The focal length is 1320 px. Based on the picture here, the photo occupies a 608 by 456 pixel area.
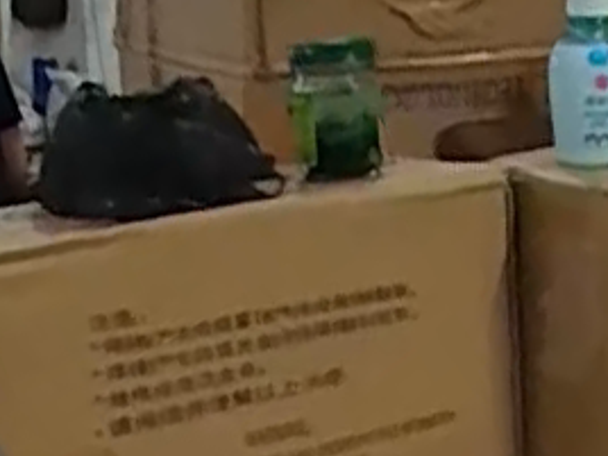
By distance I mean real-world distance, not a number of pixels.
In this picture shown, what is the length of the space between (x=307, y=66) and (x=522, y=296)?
159mm

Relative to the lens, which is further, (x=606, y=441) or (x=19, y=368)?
(x=606, y=441)

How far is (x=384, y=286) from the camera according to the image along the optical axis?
0.625 meters

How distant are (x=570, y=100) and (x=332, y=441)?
0.206 m

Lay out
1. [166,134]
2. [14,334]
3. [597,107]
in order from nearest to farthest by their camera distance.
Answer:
[14,334], [166,134], [597,107]

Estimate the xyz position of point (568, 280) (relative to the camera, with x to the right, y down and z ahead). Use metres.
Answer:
(0.129, 0.026, 0.640)

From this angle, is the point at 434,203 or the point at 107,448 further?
the point at 434,203

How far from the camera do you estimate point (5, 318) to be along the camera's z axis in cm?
52.8

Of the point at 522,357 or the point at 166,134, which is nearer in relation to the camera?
the point at 166,134

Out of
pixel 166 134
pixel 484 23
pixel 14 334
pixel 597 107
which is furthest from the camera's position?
pixel 484 23

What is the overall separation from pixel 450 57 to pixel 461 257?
256 mm

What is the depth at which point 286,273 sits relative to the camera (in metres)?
0.601

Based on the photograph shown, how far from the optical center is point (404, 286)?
2.068ft

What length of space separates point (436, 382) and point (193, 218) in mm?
152

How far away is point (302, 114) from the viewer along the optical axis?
66.2cm

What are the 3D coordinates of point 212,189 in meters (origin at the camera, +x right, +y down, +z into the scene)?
(-0.042, -0.018, 0.608)

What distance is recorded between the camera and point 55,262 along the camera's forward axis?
53.9 cm

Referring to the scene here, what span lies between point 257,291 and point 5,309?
0.116 m

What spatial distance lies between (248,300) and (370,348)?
70mm

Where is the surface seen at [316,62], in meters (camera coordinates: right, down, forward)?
(0.006, -0.081, 0.648)

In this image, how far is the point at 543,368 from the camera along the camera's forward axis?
66.7 cm

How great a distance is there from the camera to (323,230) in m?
0.607

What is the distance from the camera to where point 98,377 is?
1.847ft
